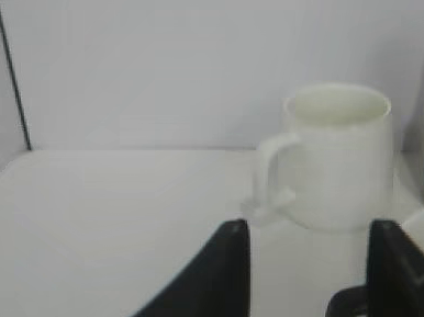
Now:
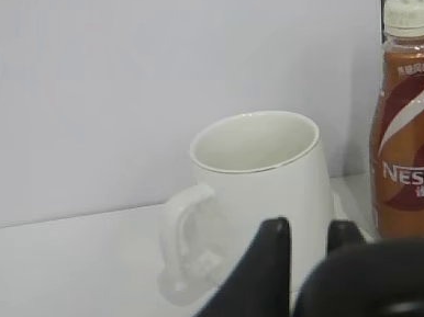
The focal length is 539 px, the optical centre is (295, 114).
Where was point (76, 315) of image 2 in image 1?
[176, 220]
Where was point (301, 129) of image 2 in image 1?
[376, 103]
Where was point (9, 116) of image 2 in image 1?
[138, 58]
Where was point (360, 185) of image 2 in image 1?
[416, 161]
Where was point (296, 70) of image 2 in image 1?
[376, 54]
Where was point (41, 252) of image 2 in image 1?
[148, 171]
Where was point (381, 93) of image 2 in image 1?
out of view
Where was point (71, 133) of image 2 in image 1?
[184, 79]
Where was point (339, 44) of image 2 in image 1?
[418, 37]
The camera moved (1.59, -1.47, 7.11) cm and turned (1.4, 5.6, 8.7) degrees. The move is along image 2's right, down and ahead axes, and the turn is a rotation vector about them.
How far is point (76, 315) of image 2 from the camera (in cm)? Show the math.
In image 1: (176, 220)
Lens distortion: small
Without the rotation = (176, 220) rotated by (-1.4, -5.6, -8.7) degrees = (138, 258)
Shift in x = 138 - 76 = 62 px
Pixels from centre = 138 - 295 = -157 px
Depth = (focal length * move right - pixels from centre * move ahead) / shift = (539 * 1.59 - (-157) * 7.11) / 62 = (857.01 - (-1116.27)) / 62 = 1973.28 / 62 = 31.8 cm
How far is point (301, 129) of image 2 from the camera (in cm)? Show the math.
In image 1: (376, 103)
Lens distortion: small
Without the rotation = (376, 103) rotated by (-1.4, -5.6, -8.7) degrees = (321, 108)
Shift in y = 108 - 129 = -21 px
Pixels from centre = 108 - 114 = -6 px
Depth = (focal length * move down - pixels from centre * move ahead) / shift = (539 * (-1.47) - (-6) * 7.11) / (-21) = (-792.33 - (-42.66)) / (-21) = -749.67 / (-21) = 35.7 cm
